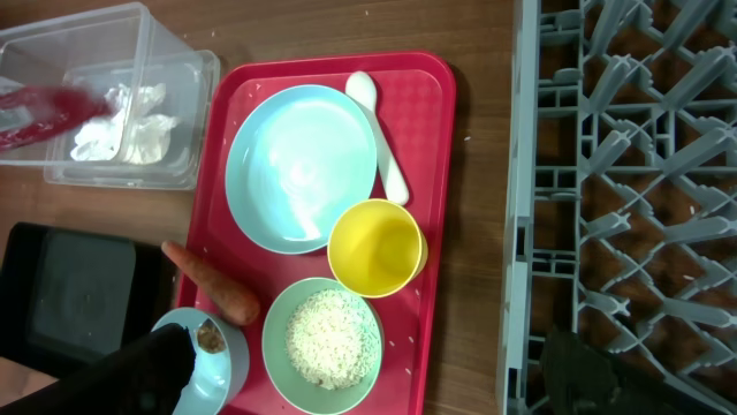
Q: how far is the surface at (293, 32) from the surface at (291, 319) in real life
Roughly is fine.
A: 34 cm
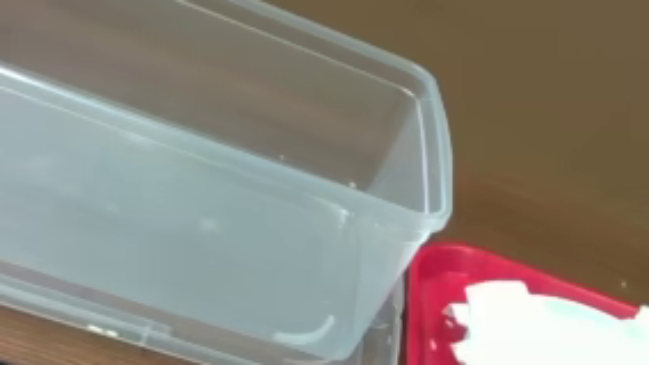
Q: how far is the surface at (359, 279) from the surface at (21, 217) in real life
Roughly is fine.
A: 15 cm
